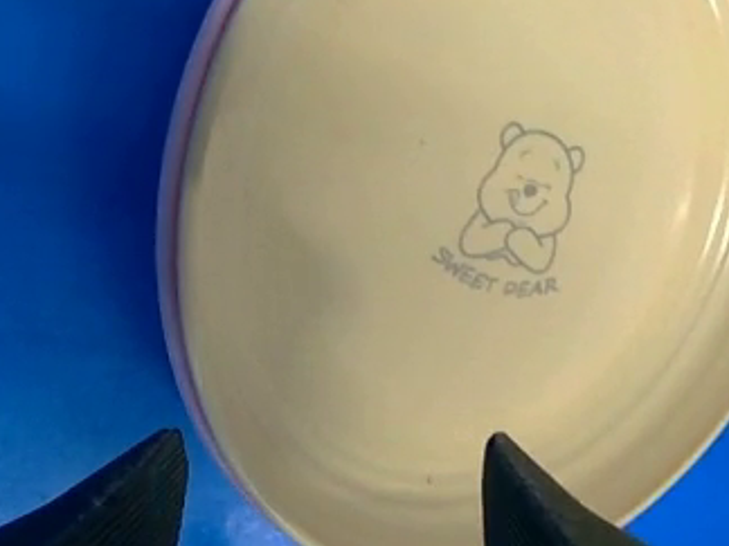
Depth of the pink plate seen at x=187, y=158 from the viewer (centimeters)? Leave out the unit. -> 16.2
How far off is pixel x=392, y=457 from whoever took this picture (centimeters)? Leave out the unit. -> 23.2
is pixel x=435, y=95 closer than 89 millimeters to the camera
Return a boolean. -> False
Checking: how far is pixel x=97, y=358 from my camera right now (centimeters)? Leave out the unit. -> 19.6
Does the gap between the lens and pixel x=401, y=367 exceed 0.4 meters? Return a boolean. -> False
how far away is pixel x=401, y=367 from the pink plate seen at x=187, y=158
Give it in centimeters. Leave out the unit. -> 9.0
